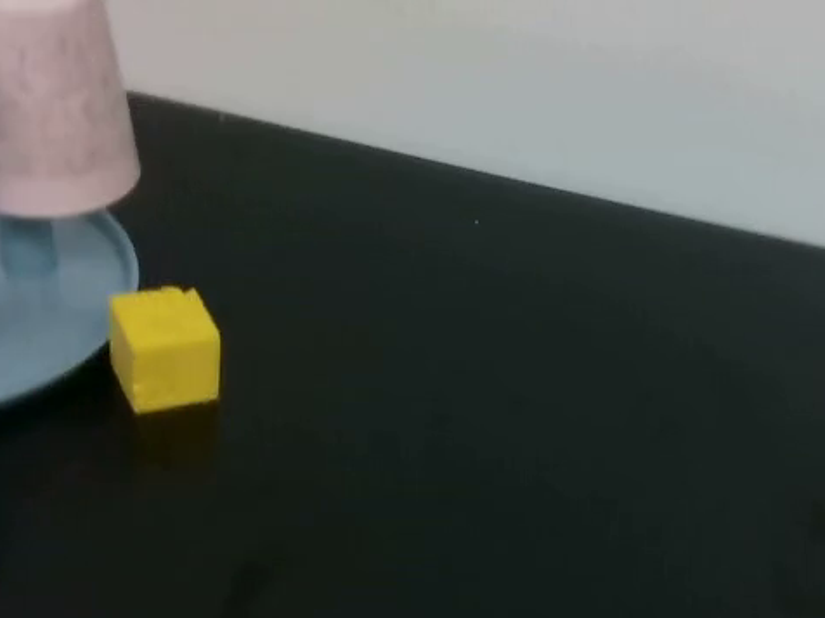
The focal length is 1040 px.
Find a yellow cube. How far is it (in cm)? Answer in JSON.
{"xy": [163, 336], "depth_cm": 36.2}
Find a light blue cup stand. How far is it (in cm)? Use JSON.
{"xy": [52, 272], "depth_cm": 40.4}
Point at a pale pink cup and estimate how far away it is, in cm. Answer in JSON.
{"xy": [59, 156], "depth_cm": 34.9}
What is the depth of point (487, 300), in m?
0.47
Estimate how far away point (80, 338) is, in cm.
38.2
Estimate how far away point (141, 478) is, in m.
0.35
